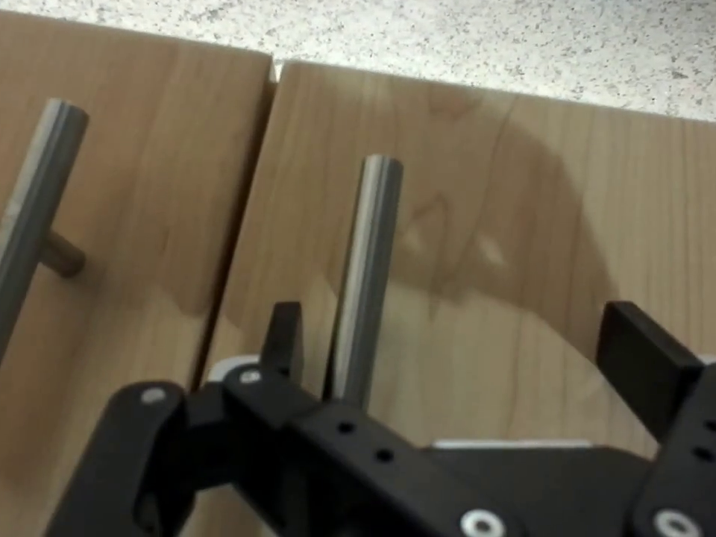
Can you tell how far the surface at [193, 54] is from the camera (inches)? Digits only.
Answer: 7.7
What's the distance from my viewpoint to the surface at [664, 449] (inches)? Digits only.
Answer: 3.4
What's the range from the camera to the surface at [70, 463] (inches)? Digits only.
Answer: 6.1
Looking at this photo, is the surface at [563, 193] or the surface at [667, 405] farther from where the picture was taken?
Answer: surface at [563, 193]
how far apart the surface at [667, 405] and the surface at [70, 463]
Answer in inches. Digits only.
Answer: 6.2
